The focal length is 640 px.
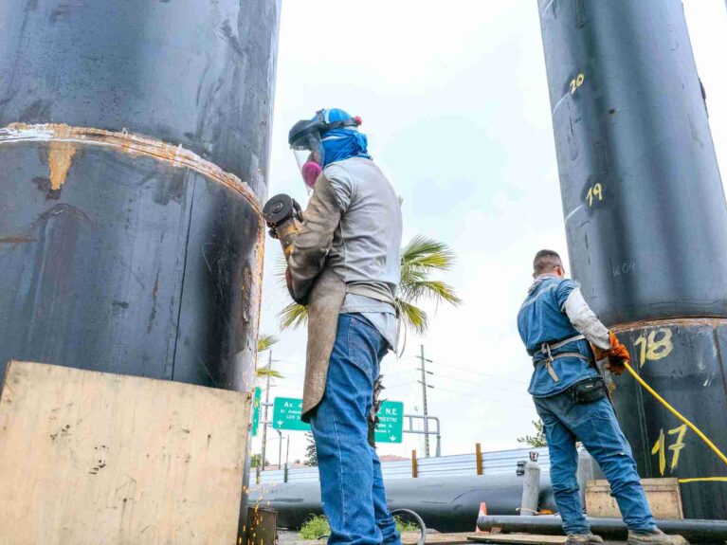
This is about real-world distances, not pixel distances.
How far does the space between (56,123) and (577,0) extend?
5652 mm

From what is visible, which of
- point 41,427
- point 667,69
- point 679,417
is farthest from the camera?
point 667,69

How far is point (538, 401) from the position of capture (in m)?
4.23

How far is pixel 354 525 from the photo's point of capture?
2083 mm

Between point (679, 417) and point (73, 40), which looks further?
point (679, 417)

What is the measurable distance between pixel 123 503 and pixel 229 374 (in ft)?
2.07

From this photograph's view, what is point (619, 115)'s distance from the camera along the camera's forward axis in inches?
224

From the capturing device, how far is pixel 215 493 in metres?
2.02

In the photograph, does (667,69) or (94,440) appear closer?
(94,440)

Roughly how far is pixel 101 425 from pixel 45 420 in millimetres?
150

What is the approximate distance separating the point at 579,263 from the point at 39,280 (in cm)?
486

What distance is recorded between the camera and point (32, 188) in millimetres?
2151

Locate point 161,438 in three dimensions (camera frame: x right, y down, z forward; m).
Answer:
(-0.62, 0.51, 1.97)

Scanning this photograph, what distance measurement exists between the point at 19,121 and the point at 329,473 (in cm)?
162

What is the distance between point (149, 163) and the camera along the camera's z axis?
2.29 meters

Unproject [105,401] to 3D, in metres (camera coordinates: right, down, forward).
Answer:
(-0.77, 0.39, 1.94)

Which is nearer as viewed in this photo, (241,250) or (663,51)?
(241,250)

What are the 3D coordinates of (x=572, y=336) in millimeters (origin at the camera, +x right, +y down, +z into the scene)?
(1361, 413, 4112)

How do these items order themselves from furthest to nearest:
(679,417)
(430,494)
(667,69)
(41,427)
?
(430,494), (667,69), (679,417), (41,427)

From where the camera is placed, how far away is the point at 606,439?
12.6 ft

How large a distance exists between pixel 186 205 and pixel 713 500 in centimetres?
431

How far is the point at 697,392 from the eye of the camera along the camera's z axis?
4844mm

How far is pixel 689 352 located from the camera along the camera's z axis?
4911 mm
